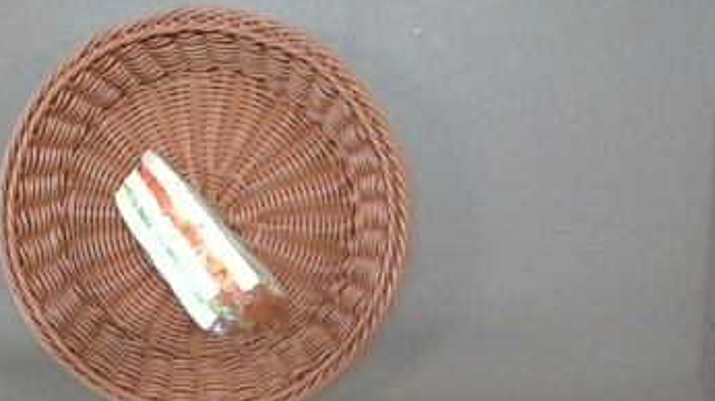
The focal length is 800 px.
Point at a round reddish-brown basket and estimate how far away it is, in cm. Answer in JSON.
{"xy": [50, 182], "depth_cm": 59.1}
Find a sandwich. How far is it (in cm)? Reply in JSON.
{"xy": [195, 244], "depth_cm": 52.7}
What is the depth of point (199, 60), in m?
0.57
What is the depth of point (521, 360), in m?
0.64
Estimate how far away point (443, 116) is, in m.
0.60
